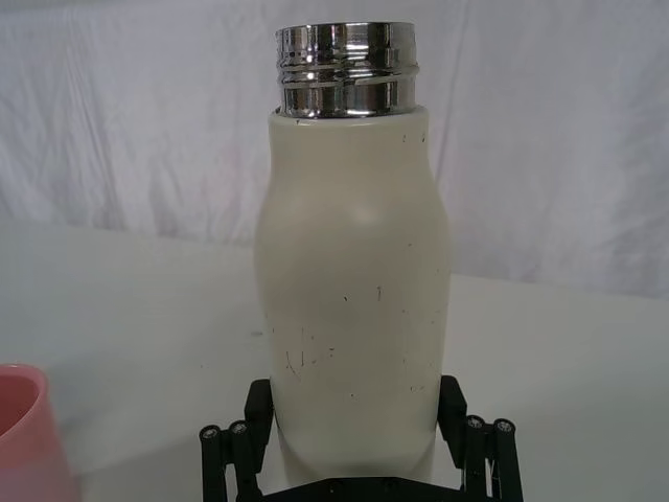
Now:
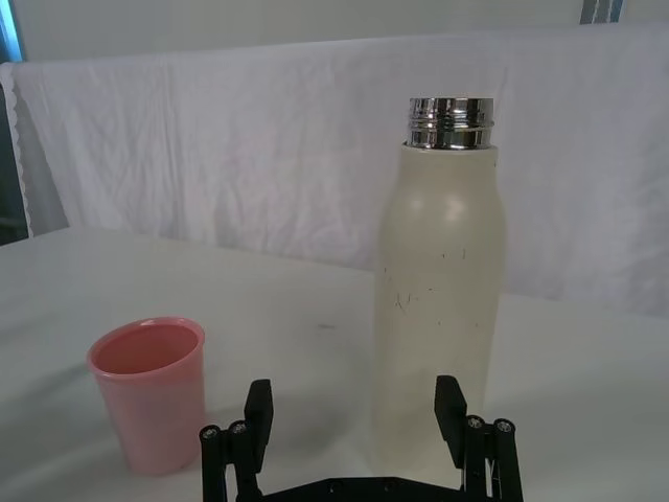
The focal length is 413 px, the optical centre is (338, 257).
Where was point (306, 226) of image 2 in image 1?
[253, 207]
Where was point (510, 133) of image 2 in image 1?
[478, 86]
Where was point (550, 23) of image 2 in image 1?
out of view
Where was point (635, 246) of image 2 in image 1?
[623, 215]
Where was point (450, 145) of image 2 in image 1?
[346, 111]
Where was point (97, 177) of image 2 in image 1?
[14, 159]
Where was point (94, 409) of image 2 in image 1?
out of view
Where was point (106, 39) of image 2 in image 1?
out of view
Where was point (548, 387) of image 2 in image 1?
[525, 405]
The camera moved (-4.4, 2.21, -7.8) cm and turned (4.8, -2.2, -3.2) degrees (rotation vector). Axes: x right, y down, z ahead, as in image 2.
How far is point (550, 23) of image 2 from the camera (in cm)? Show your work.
Match in image 1: out of view, so can't triangulate
Estimated depth ≈ 62.2 cm
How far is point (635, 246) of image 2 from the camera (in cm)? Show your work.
Match in image 1: (623, 215)
Lens distortion: small
Without the rotation = (623, 215) rotated by (-4.8, 2.2, 3.2) degrees = (647, 266)
Shift in y = 266 - 246 = 20 px
Pixels from centre = 266 - 257 = 9 px
Depth = (focal length · move down - pixels from centre · move ahead) / shift = (413 · 2.21 - 9 · (-7.8)) / 20 = (912.73 - (-70.2)) / 20 = 982.93 / 20 = 49.1 cm
